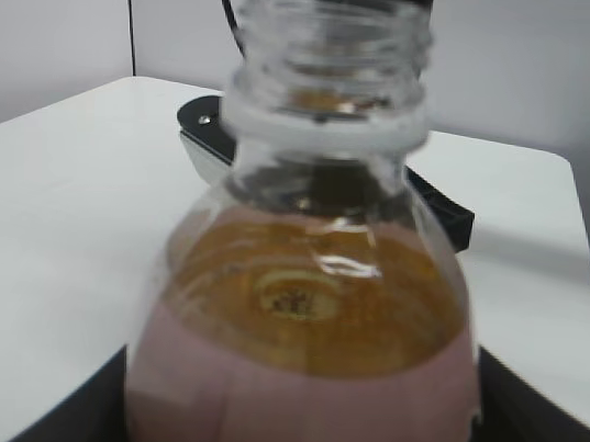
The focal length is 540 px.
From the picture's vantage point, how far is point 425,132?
0.590m

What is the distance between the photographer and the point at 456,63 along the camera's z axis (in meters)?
0.588

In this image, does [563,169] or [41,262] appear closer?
[41,262]

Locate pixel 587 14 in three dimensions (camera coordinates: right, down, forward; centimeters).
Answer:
(28.0, -19.8, 52.5)

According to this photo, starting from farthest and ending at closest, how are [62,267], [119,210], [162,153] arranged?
1. [162,153]
2. [119,210]
3. [62,267]

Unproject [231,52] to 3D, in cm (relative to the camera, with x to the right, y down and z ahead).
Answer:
(-7.8, -20.8, 66.1)

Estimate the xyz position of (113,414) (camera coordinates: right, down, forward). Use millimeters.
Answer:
(-30, 32, 89)

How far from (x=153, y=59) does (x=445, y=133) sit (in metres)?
0.383

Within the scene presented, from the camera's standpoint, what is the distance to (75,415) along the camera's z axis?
0.281 ft

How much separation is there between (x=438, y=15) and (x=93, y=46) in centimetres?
40.9

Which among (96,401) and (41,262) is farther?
(41,262)

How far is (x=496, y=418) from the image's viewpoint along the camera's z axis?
0.296 feet

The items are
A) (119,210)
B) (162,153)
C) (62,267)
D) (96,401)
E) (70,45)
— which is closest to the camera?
(96,401)

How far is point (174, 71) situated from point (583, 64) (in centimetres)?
47.3

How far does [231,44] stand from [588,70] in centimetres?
39.1

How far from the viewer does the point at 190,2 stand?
649mm

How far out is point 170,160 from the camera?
1.616ft

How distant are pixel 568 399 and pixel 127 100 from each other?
528mm

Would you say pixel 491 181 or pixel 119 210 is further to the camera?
pixel 491 181

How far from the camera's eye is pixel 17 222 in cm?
38.0

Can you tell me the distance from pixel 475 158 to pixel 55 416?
0.532 meters

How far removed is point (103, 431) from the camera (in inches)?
3.37

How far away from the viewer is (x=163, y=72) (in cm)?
70.8
